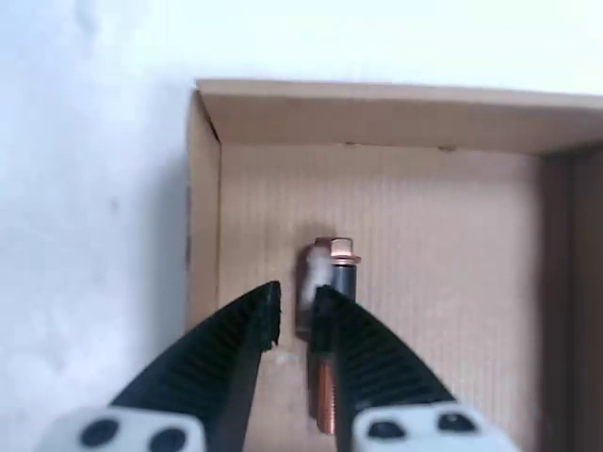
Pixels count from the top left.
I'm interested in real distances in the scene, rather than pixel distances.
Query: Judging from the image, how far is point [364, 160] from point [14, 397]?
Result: 16.1 cm
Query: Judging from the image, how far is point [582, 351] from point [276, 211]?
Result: 13.1 cm
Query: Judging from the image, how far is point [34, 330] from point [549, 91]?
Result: 22.0 cm
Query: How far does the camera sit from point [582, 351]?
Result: 16.7 cm
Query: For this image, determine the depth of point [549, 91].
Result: 17.1 cm
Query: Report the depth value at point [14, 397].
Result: 16.1 cm
